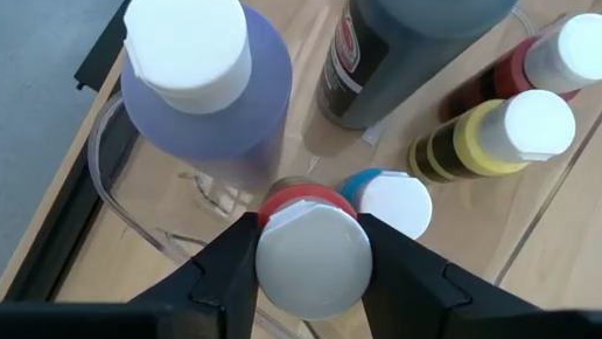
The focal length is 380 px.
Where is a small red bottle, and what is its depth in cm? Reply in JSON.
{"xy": [566, 59], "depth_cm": 14.4}
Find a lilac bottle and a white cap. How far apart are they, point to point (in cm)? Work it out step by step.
Lilac bottle: pixel (205, 71), depth ~ 8.1 cm
White cap: pixel (186, 19), depth ~ 8.0 cm
Offset in the image plane ~ 1.2 cm
Depth offset = 8.1 - 8.0 = 0.1 cm
Distance = sqrt(offset in the image plane**2 + depth offset**2) = sqrt(1.2**2 + 0.1**2) = 1.2 cm
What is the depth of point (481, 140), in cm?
16.6
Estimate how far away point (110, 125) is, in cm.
23.5
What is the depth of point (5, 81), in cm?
111.9
